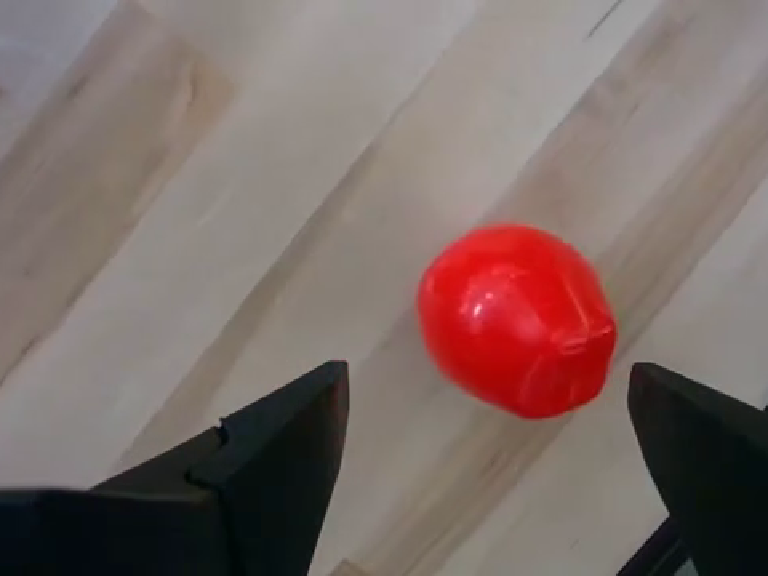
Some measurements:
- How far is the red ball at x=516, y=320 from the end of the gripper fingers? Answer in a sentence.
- It's 3.3cm.
